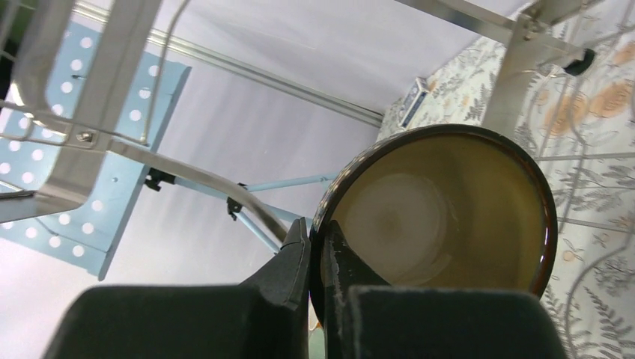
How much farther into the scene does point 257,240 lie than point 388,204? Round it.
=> 67cm
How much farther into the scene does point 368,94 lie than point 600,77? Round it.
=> 55cm
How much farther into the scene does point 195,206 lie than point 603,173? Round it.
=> 59cm
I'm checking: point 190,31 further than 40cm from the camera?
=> Yes
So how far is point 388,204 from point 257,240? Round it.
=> 72cm
